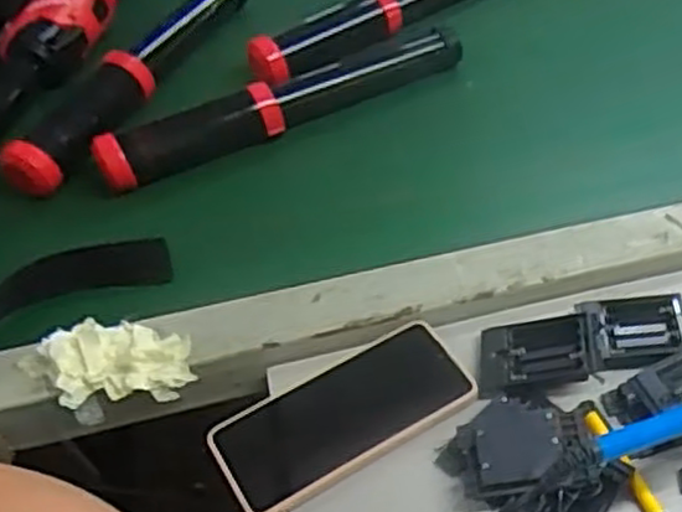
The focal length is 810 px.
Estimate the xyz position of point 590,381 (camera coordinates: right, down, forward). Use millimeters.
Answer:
(167, 83, 520)

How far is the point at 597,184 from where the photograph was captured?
651mm

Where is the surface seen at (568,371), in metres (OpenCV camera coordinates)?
(0.150, 0.075, 0.516)

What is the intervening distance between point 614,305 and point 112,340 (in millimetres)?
341

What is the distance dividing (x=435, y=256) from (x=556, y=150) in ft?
0.532

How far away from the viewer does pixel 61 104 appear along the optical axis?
76.8 centimetres

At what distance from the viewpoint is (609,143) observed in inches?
27.29

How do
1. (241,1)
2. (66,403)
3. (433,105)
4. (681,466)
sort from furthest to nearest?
1. (241,1)
2. (433,105)
3. (66,403)
4. (681,466)

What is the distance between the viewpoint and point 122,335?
1.922 feet

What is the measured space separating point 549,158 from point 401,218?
142 millimetres

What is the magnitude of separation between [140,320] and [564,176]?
339mm

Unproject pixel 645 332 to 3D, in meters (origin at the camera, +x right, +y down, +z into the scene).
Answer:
(0.214, 0.053, 0.543)

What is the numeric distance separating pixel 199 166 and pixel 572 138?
31.3 cm

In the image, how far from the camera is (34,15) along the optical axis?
2.694 feet

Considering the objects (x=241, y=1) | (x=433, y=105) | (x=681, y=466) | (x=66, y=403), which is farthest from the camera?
(x=241, y=1)

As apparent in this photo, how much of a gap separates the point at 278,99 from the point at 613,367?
1.179 ft

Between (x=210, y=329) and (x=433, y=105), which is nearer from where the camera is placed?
(x=210, y=329)

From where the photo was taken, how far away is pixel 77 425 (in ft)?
1.910

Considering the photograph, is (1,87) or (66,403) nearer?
(66,403)

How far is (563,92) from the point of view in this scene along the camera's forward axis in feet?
2.461

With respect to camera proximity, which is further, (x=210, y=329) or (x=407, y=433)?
(x=210, y=329)

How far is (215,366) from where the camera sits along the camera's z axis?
578mm

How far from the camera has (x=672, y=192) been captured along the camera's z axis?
0.632 metres
